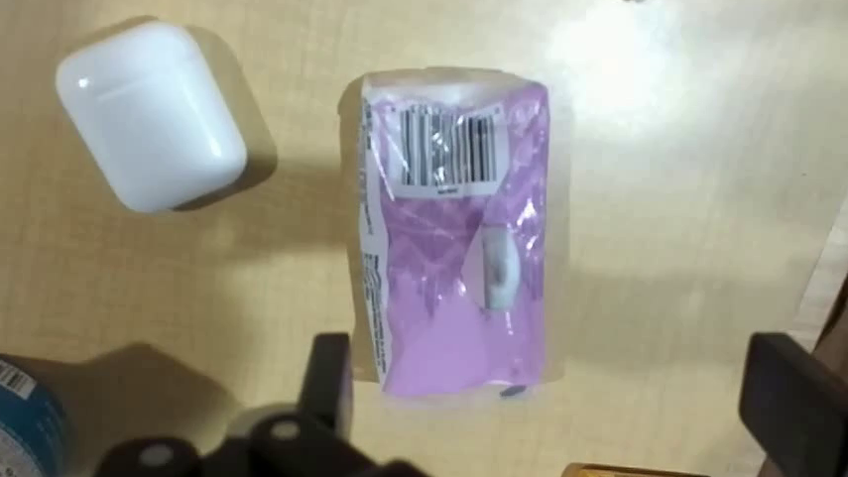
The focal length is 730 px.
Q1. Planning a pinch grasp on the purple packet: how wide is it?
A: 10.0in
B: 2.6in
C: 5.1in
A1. B

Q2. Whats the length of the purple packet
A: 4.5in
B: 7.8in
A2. A

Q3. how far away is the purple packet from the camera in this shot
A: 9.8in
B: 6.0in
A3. A

